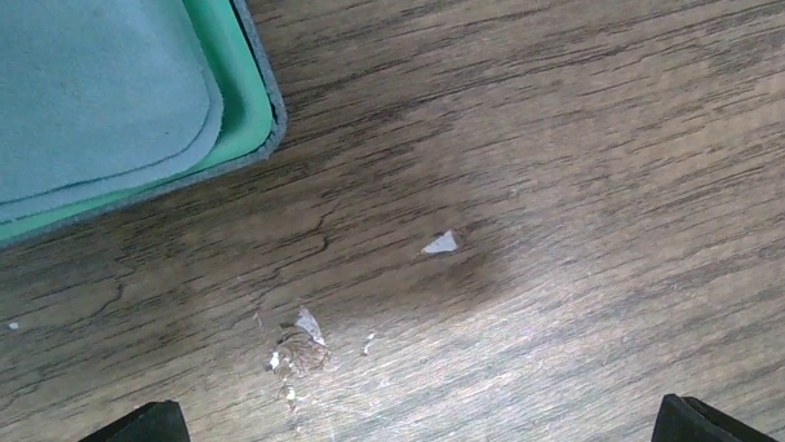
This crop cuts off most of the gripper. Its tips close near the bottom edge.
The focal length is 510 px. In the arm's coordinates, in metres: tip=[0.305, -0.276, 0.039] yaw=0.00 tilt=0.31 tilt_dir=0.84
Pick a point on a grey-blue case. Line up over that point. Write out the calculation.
Grey-blue case: pixel (245, 73)
Where the gripper would land: (394, 361)
Offset right in the picture ≈ -0.029 m
Offset up in the picture ≈ 0.065 m
Picture right, in the arm's axes = (cos(yaw), sin(yaw)) = (cos(0.00), sin(0.00)) = (1.000, 0.000)
Picture up, in the arm's axes = (-sin(yaw), cos(yaw)) = (0.000, 1.000)
Move = offset right × picture right + offset up × picture up = -0.029 × (1.000, 0.000) + 0.065 × (0.000, 1.000) = (-0.029, 0.065) m
Goal = tip + move = (0.305, -0.276) + (-0.029, 0.065) = (0.276, -0.211) m
Distance to move = √((-0.029)² + 0.065²) = 0.071 m
Lined up already (within 0.02 m)? 0.071 ≥ 0.02, so no
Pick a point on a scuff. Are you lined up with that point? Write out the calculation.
Scuff: pixel (300, 343)
Where the gripper would land: (394, 361)
Offset right in the picture ≈ -0.023 m
Offset up in the picture ≈ 0.007 m
Picture right, in the arm's axes = (cos(yaw), sin(yaw)) = (cos(0.00), sin(0.00)) = (1.000, 0.000)
Picture up, in the arm's axes = (-sin(yaw), cos(yaw)) = (0.000, 1.000)
Move = offset right × picture right + offset up × picture up = -0.023 × (1.000, 0.000) + 0.007 × (0.000, 1.000) = (-0.023, 0.007) m
Goal = tip + move = (0.305, -0.276) + (-0.023, 0.007) = (0.282, -0.269) m
Distance to move = √((-0.023)² + 0.007²) = 0.024 m
Lined up (within 0.02 m)? 0.024 ≥ 0.02, so no
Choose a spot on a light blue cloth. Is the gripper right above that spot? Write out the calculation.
Light blue cloth: pixel (89, 61)
Where the gripper would land: (394, 361)
Offset right in the picture ≈ -0.058 m
Offset up in the picture ≈ 0.069 m
Picture right, in the arm's axes = (cos(yaw), sin(yaw)) = (cos(0.00), sin(0.00)) = (1.000, 0.000)
Picture up, in the arm's axes = (-sin(yaw), cos(yaw)) = (0.000, 1.000)
Move = offset right × picture right + offset up × picture up = -0.058 × (1.000, 0.000) + 0.069 × (0.000, 1.000) = (-0.058, 0.069) m
Goal = tip + move = (0.305, -0.276) + (-0.058, 0.069) = (0.247, -0.207) m
Distance to move = √((-0.058)² + 0.069²) = 0.090 m
Lined up (within 0.02 m)? 0.090 ≥ 0.02, so no
